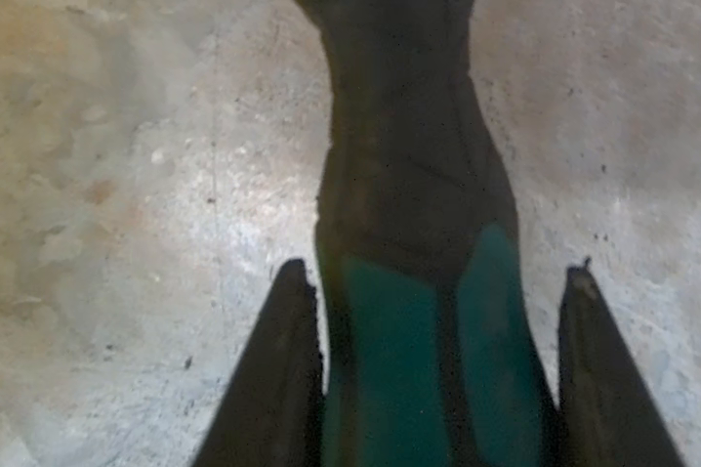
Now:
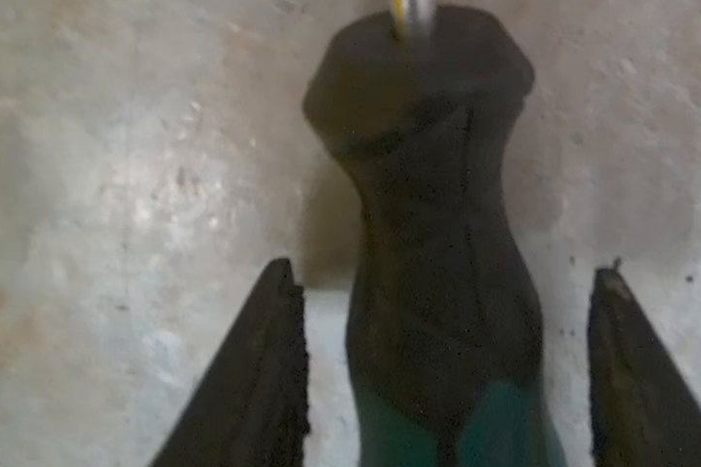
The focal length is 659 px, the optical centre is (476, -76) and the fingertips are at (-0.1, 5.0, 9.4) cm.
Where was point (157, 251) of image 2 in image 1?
[240, 150]
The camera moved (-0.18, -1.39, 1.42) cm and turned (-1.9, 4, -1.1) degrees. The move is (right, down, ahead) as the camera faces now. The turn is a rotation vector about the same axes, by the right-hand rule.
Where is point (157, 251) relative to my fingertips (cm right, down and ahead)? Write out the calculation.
In image 1: (240, 150)
Lens distortion: small
Corrected for the turn = (240, 150) rotated by (1.9, -4, 1.1) degrees = (185, 127)
Shift in y = 127 − 251 = -124 px
Pixels from centre = 127 − (-76) = 203 px
Depth = (focal length × move down − pixels from centre × move ahead) / shift = (659 × (-1.39) − 203 × 1.42) / (-124) = (-916.01 − 288.26) / (-124) = -1204.27 / (-124) = 9.7 cm
Right of the camera ≈ -4.7 cm
Down from the camera ≈ 4.5 cm
Offset = (right, down, depth) − fingertips = (-4.7, 4.5, 9.7) − (-0.1, 5.0, 9.4) = (-4.6, -0.5, 0.3) cm
If I closed now, would that point be between the fingertips? maybe
